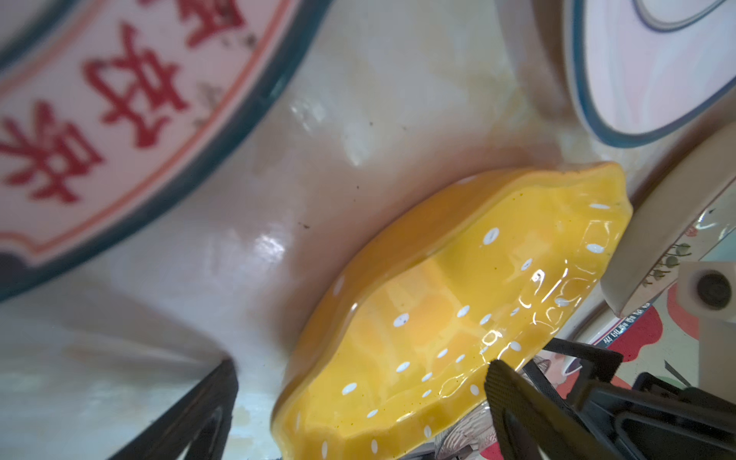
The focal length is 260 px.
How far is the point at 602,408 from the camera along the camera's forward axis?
0.114 m

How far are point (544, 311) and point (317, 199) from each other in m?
0.173

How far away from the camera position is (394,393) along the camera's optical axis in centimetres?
14.9

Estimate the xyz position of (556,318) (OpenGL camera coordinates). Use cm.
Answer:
(13.0, -5.8, -17.2)

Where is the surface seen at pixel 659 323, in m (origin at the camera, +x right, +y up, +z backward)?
(0.647, -0.201, -0.560)

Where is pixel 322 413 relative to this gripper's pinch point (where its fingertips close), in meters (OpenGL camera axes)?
(-0.019, -0.034, -0.030)

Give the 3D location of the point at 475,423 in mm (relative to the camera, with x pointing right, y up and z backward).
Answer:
(160, -261, -363)

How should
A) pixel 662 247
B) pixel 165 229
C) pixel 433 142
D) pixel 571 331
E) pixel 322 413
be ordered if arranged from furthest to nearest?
pixel 571 331
pixel 662 247
pixel 322 413
pixel 433 142
pixel 165 229

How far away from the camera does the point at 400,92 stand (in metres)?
0.069

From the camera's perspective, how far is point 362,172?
0.252 ft

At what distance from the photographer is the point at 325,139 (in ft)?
0.218

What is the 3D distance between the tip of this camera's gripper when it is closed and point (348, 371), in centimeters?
2.3

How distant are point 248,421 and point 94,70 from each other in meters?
0.135

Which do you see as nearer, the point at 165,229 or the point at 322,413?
the point at 165,229

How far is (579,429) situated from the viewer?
2.47 inches

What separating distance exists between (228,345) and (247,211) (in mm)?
51

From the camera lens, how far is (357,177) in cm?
7.7

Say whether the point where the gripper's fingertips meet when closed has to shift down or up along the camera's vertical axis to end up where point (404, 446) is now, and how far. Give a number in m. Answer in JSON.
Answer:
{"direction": "down", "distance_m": 0.088}

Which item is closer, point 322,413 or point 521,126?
point 521,126

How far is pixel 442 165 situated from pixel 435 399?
0.166 meters

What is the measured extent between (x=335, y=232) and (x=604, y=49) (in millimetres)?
93

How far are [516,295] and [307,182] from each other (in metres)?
0.138

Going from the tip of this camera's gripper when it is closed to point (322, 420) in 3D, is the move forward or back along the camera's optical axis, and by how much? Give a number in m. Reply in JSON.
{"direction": "forward", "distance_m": 0.033}

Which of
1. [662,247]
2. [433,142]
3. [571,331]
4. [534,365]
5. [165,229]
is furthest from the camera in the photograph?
[571,331]

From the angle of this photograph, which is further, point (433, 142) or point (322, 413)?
point (322, 413)

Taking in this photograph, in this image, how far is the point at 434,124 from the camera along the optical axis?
78 mm

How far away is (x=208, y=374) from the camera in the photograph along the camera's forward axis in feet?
0.278
